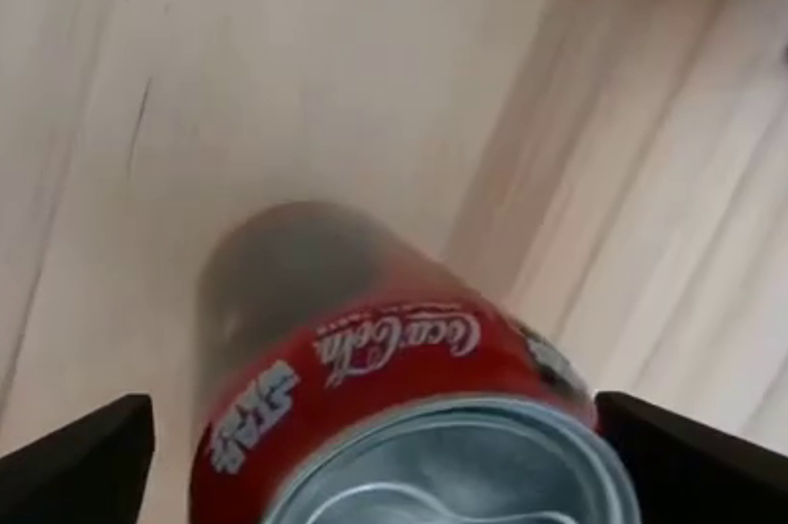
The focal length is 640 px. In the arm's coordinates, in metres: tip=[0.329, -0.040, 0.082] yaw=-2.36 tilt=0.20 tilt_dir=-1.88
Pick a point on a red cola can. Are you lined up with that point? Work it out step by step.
Red cola can: pixel (423, 499)
Going straight down, the gripper lands at: (383, 413)
Error right in the picture: about -0.002 m
Error up in the picture: about -0.001 m
Picture right, in the arm's axes = (cos(yaw), sin(yaw)) = (cos(-2.36), sin(-2.36)) = (-0.710, -0.704)
Picture up, in the arm's axes = (-sin(yaw), cos(yaw)) = (0.704, -0.710)
Move = error right * picture right + error up * picture up = -0.002 * (-0.710, -0.704) + (-0.001) * (0.704, -0.710) = (0.001, 0.002) m
Goal = tip + move = (0.329, -0.040) + (0.001, 0.002) = (0.330, -0.038) m
Distance to move = sqrt(0.001^2 + 0.002^2) = 0.002 m
Lined up (within 0.02 m)? 0.002 < 0.02, so yes
